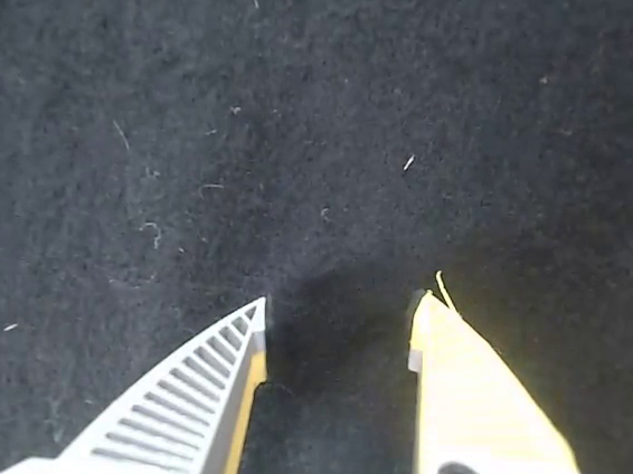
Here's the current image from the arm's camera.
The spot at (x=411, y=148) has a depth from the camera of 5.2 in.
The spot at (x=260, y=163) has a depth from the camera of 5.1 in.
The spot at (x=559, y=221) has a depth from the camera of 5.2 in.
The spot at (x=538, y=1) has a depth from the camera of 5.1 in.
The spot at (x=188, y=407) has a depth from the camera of 3.5 in.
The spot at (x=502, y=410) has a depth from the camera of 3.5 in.
